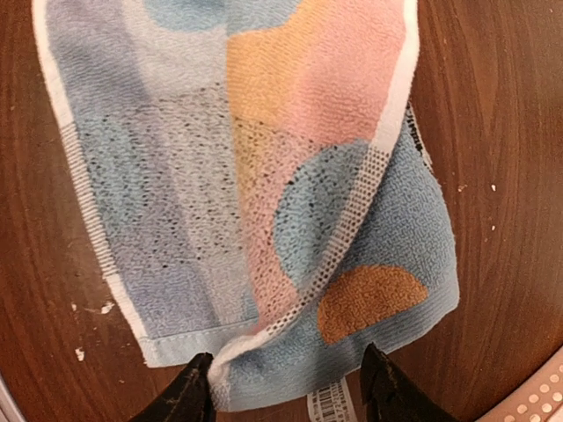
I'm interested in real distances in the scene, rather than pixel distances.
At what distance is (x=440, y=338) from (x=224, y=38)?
0.562ft

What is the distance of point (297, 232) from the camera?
0.084 metres

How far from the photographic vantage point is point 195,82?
92mm

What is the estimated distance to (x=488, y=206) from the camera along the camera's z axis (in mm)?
129

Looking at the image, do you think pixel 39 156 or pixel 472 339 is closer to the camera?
pixel 39 156

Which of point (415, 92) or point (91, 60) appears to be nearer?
point (91, 60)

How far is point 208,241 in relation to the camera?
0.341 feet

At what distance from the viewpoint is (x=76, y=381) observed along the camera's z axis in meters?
0.102

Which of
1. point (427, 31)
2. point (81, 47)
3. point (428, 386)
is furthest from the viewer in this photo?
point (428, 386)

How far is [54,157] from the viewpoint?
0.294 ft

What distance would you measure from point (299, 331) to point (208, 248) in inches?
1.70

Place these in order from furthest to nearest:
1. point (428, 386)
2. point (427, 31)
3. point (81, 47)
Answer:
1. point (428, 386)
2. point (427, 31)
3. point (81, 47)

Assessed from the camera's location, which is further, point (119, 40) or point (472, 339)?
point (472, 339)

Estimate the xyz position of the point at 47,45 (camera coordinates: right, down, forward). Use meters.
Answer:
(-0.086, -0.059, 0.072)

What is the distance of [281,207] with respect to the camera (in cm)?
8.4

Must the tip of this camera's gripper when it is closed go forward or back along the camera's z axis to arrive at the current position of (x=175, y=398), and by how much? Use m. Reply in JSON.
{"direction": "back", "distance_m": 0.030}

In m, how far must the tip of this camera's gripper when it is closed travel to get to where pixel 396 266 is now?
0.050

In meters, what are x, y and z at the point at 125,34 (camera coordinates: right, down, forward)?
(-0.057, -0.062, 0.083)

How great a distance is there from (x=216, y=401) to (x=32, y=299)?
0.305ft

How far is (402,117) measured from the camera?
0.277ft

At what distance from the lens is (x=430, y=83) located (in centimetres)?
11.4

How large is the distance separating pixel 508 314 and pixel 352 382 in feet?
0.374

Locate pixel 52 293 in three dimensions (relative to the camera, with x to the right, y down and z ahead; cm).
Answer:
(-9.9, 3.5, 9.6)

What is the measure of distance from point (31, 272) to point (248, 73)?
11.9 centimetres

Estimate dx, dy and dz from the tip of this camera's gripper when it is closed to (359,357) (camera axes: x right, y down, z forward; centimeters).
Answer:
(2.5, -0.1, 0.5)

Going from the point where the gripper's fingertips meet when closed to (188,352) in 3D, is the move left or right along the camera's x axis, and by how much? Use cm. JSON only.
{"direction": "left", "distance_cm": 4.1}

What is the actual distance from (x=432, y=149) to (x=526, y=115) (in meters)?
0.082
